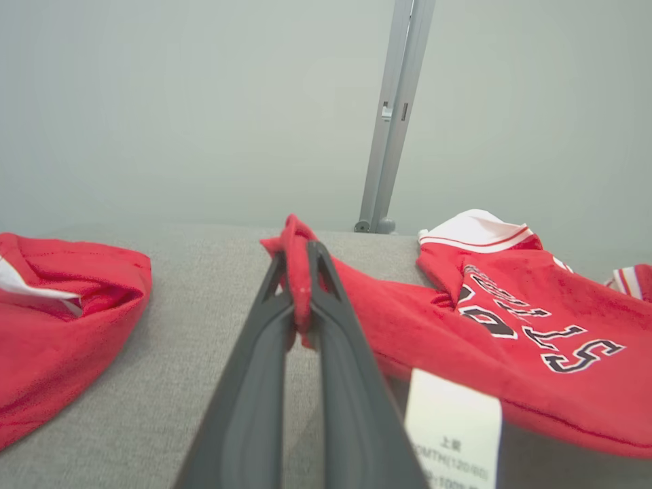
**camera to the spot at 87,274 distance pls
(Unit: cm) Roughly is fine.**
22

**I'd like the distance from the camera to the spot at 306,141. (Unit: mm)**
674

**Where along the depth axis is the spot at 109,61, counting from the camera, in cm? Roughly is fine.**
56

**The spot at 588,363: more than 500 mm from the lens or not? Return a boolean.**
false

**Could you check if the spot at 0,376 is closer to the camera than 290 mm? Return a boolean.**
true

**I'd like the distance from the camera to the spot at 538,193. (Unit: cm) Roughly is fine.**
79

